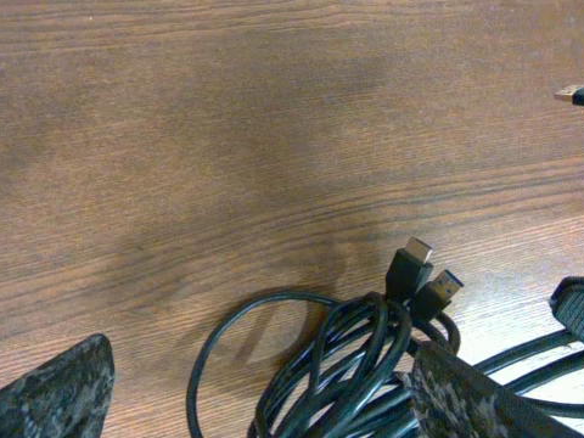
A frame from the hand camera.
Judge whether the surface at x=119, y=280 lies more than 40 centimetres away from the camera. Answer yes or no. no
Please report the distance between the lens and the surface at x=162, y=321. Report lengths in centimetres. Depth: 23.7 centimetres.
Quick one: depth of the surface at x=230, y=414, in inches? Around 9.4 inches.
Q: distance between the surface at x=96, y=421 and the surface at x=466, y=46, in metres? Somewhere around 0.358 metres.
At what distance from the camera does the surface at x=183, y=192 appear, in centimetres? I'd say 25.2 centimetres.
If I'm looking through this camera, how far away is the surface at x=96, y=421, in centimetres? Close to 8.5 centimetres.
